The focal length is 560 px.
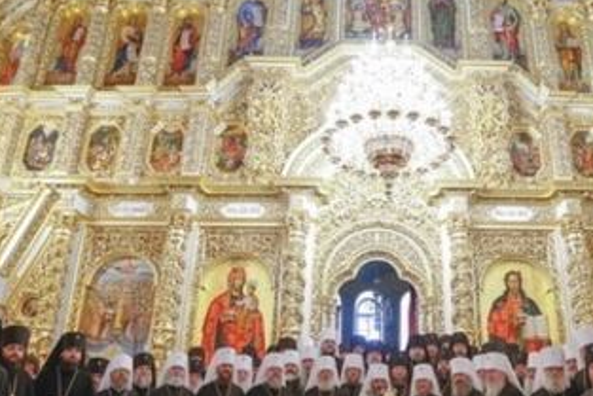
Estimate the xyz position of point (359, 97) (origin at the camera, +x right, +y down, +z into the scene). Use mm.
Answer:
(1026, -1561, 8892)

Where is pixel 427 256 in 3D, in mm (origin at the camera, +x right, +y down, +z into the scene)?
(2647, 1183, 10970)

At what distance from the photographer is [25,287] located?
1144 centimetres

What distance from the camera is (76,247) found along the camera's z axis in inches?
466

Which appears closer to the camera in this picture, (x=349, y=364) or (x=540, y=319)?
(x=349, y=364)

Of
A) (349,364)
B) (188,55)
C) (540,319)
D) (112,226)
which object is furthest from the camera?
(188,55)

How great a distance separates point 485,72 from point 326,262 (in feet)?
18.7

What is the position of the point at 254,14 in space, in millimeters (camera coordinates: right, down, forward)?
(-943, -4609, 14841)

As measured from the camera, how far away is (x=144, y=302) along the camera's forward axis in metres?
11.3

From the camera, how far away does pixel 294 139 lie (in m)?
12.5

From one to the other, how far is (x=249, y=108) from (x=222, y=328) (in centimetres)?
490

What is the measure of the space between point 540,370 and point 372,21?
415 inches

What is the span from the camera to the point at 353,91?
8997mm

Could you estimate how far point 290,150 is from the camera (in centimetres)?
1235

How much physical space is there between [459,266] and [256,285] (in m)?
3.97

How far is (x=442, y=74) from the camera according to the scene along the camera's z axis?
12757mm

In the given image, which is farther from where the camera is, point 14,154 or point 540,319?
point 14,154

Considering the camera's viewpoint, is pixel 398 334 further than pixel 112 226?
Yes

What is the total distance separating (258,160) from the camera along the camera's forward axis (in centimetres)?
1221

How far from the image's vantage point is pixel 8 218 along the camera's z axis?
12.4 meters

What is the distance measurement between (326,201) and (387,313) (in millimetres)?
5690

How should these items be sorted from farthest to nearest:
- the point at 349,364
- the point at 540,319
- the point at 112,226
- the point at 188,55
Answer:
the point at 188,55 → the point at 112,226 → the point at 540,319 → the point at 349,364

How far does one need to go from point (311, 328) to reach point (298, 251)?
1517 millimetres
